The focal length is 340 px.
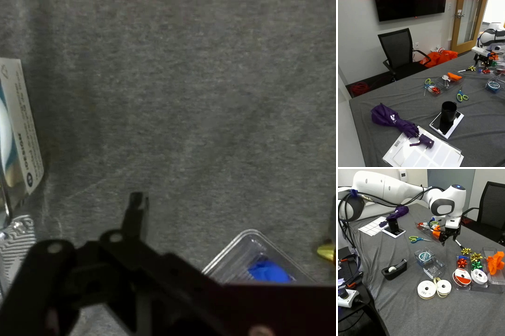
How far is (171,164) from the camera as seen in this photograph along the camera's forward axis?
0.854 ft

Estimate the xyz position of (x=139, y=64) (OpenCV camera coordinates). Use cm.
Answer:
(-2.0, -7.3, 24.0)

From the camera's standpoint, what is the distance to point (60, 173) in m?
0.266

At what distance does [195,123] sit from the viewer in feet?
0.824

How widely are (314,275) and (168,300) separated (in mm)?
237

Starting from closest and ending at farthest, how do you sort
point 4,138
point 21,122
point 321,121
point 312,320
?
point 312,320
point 4,138
point 21,122
point 321,121

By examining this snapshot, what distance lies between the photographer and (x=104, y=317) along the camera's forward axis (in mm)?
297

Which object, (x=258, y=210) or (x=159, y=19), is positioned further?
(x=258, y=210)

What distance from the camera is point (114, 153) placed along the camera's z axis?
0.260 metres

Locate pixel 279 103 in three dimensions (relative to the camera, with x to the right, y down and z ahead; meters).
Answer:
(0.081, -0.047, 0.245)

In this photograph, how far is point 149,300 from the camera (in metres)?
0.094

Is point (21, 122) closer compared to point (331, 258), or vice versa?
point (21, 122)

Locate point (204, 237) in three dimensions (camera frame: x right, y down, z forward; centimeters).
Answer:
(2.9, 5.6, 27.5)

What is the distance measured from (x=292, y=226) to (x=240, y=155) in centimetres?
7.4

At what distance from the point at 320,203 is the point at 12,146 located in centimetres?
22.3

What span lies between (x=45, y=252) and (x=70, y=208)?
17.3cm

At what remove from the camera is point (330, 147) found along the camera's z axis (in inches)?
9.95

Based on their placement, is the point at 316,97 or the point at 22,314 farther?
the point at 316,97

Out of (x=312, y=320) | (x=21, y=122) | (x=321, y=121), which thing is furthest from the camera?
(x=321, y=121)

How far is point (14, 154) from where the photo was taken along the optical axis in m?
0.212

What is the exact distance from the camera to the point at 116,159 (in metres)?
0.261

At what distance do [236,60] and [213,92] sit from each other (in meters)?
0.027

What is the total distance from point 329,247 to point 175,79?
17.5cm
